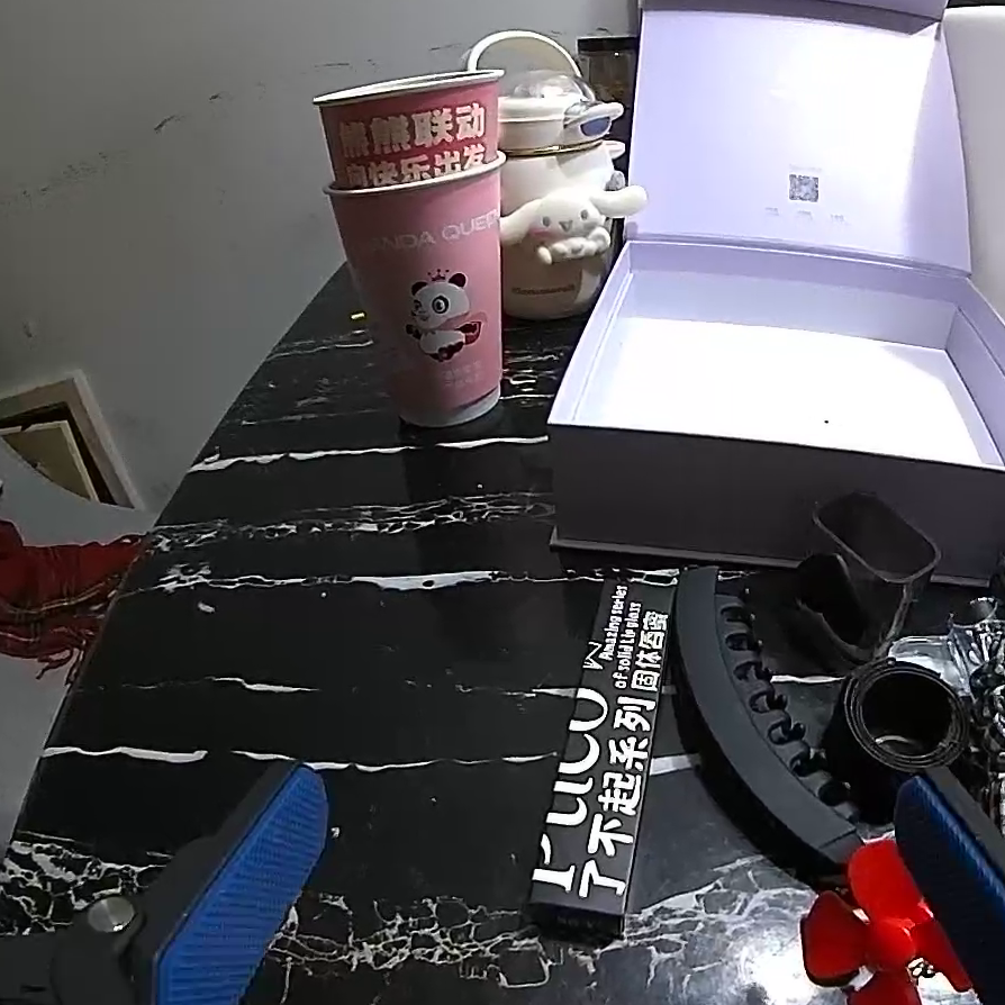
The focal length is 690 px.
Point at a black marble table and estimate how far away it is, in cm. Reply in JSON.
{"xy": [405, 617], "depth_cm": 25.8}
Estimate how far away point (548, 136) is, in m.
0.350
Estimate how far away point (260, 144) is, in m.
0.545
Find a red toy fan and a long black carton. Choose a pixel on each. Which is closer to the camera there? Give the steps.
Red toy fan: pixel (881, 932), depth: about 14.4 cm
Long black carton: pixel (607, 752), depth: about 19.3 cm
Comparison: 14.4 < 19.3
Answer: red toy fan
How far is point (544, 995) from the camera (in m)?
0.159
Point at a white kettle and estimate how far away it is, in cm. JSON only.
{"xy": [557, 179], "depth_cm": 36.3}
